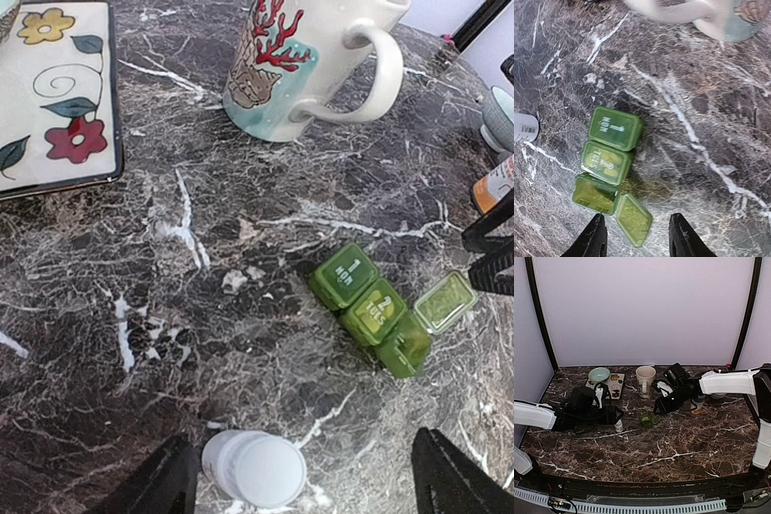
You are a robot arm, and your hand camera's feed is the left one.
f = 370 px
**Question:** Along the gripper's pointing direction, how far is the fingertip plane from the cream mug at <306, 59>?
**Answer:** 16.5 centimeters ahead.

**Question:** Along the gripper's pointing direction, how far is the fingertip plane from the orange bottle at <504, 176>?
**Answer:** 26.9 centimeters ahead.

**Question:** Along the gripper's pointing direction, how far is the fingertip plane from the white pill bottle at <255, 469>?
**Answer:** 1.4 centimeters ahead.

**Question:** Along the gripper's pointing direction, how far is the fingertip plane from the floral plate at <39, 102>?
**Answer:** 15.1 centimeters ahead.

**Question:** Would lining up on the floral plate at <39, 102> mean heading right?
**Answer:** no

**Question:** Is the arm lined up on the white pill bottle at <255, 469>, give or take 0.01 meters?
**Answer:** no

